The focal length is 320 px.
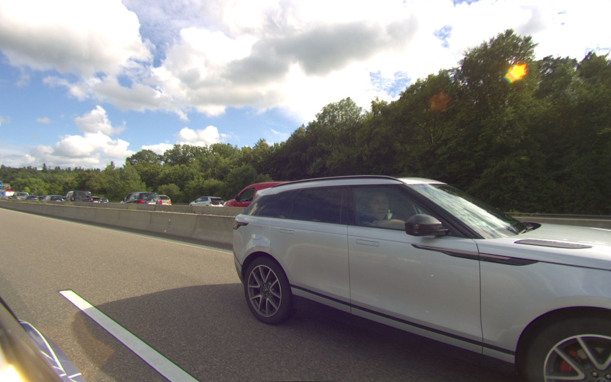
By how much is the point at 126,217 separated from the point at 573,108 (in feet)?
145

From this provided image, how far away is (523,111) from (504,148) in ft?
17.6

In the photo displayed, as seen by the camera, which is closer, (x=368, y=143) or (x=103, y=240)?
(x=103, y=240)

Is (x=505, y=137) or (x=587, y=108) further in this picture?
(x=587, y=108)

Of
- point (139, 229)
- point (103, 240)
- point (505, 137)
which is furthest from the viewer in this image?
point (505, 137)

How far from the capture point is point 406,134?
4443cm

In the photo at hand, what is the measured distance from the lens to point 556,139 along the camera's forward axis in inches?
1419

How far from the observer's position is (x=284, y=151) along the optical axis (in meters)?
58.5

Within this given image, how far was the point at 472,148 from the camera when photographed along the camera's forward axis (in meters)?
39.1

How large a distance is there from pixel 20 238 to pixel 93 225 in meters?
4.73

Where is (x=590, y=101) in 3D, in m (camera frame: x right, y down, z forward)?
(30.76, -9.11, 33.76)

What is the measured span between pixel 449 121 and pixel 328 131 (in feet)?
67.8

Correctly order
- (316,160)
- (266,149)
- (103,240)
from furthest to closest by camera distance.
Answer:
(266,149), (316,160), (103,240)

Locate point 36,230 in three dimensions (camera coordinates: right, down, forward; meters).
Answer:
(-11.90, 1.78, 14.27)

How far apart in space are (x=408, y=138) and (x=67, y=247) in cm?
4030

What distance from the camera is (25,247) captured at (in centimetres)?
955

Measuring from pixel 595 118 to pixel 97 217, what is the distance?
154 feet

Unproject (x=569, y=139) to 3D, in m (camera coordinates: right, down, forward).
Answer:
(29.20, -5.27, 34.48)

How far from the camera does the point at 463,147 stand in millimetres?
36826

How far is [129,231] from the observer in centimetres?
1340

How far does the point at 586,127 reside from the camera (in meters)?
33.3

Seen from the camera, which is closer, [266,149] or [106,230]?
[106,230]

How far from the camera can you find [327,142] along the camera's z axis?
5553cm
